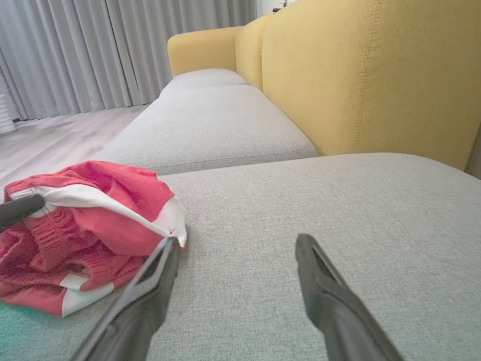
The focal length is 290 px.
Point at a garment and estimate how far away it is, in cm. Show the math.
Pixel: (66, 256)
Edge pixels: (32, 176), (107, 294)
Size in the image = √((107 - 32)² + (294 - 176)²) = 140 px
True size ≈ 10.5 cm
Distance from the camera = focal length × true size / size in the image = 290 × 10.5 / 140 = 21.8 cm
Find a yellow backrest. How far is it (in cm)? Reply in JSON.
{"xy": [381, 55], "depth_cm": 52.2}
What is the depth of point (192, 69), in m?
2.628
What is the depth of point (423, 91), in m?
0.551
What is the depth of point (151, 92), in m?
3.421
